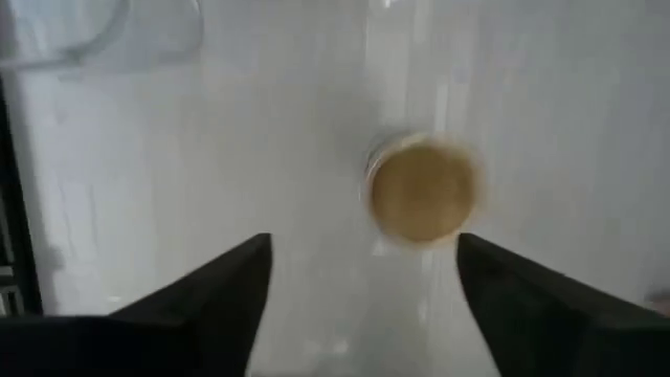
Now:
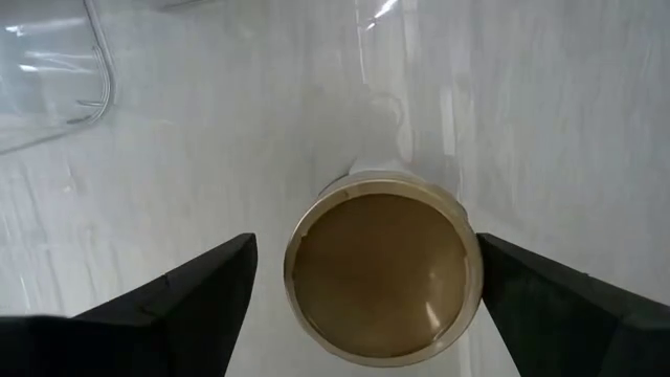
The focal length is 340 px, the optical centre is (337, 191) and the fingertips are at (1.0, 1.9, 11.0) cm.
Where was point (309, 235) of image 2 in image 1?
[381, 168]
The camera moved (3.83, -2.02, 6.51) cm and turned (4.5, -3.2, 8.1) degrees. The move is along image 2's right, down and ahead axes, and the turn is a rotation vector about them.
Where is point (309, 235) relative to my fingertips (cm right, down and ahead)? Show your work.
Same point in image 1: (381, 168)
Lens distortion: small
Corrected for the turn = (381, 168) rotated by (-4.5, 3.2, -8.1) degrees = (398, 187)
Disparity in x = 398 - 309 = 89 px
Pixels from centre = 398 - 337 = 61 px
Depth = (focal length * move right - pixels from centre * move ahead) / disparity = (340 * 3.83 - 61 * 6.51) / 89 = (1302.2 - 397.11) / 89 = 905.09 / 89 = 10.2 cm
Right of the camera = (x - centre x) * depth / focal length = (309 - 337) * 10.2 / 340 = -0.8 cm
Down from the camera = (y - centre y) * depth / focal length = (235 - 191) * 10.2 / 340 = 1.3 cm
Offset = (right, down, depth) - fingertips = (-0.8, 1.3, 10.2) - (1.0, 1.9, 11.0) = (-1.8, -0.6, -0.8) cm
Is that point where the fingertips would close? yes
